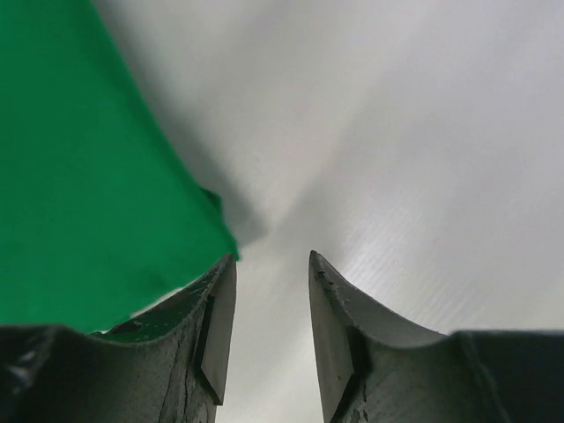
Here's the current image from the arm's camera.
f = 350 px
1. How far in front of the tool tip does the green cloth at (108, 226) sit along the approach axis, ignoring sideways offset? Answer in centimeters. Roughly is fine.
5cm ahead.
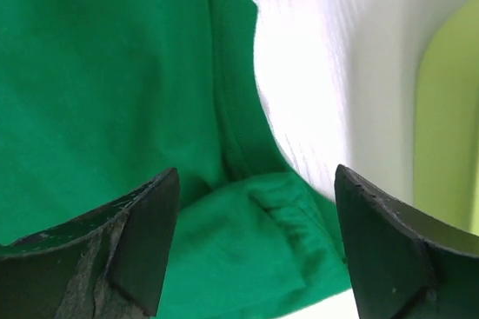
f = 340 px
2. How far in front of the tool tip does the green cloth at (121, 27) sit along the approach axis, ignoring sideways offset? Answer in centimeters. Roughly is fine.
6cm ahead.
